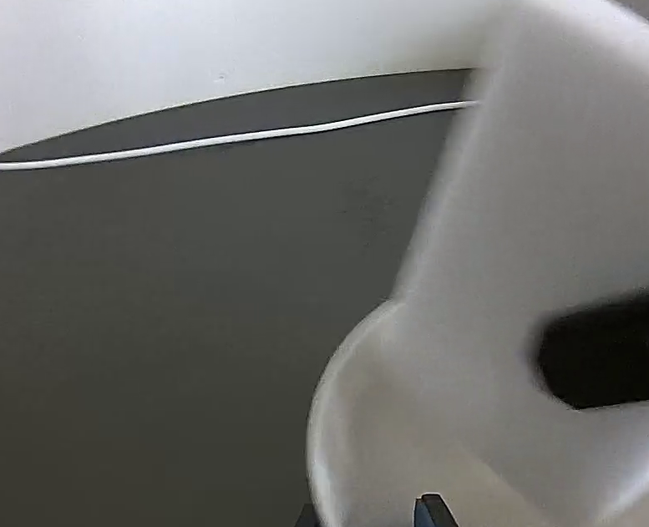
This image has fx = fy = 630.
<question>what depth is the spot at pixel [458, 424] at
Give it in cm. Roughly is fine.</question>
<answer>About 16 cm.</answer>
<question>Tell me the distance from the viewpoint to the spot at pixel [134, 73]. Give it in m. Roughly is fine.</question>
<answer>Somewhere near 0.37 m.</answer>
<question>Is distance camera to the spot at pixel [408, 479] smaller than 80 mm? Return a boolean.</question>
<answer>False</answer>
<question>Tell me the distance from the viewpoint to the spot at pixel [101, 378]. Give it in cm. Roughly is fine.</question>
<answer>The spot at pixel [101, 378] sits about 20 cm away.</answer>
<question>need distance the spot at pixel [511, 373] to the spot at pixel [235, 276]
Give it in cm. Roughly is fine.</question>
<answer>About 13 cm apart.</answer>
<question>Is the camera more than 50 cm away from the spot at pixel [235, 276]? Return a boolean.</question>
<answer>False</answer>
